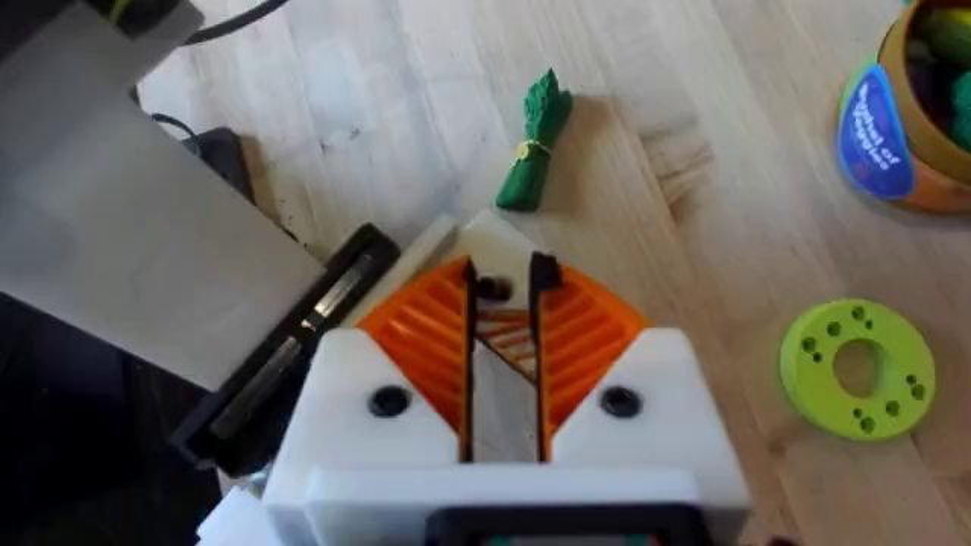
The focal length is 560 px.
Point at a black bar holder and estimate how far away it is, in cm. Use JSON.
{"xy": [289, 364], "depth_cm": 19.7}
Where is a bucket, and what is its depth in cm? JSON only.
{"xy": [911, 105], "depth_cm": 31.1}
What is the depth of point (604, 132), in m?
0.43
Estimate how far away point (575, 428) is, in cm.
11.4
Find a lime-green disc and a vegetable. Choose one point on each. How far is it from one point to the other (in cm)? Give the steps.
Lime-green disc: pixel (857, 364), depth ≈ 37.1 cm
Vegetable: pixel (534, 137), depth ≈ 40.3 cm
Gap in the image plane ≈ 26.7 cm
Depth gap = 40.3 - 37.1 = 3.2 cm
Straight-line distance = √(gap in the image plane² + depth gap²) = √(26.7² + 3.2²) = 26.9 cm
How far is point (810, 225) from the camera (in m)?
0.40
